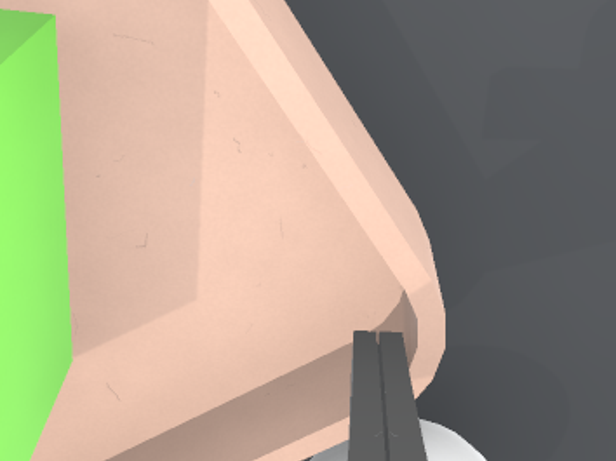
- The spot at (75, 425) — depth? Tell me briefly.
- The camera is 192mm from the spot at (75, 425).
- The spot at (84, 334) — depth? Tell me briefly.
- The camera is 178mm from the spot at (84, 334).
- The spot at (103, 381) — depth? Tell me briefly.
- The camera is 185mm from the spot at (103, 381).
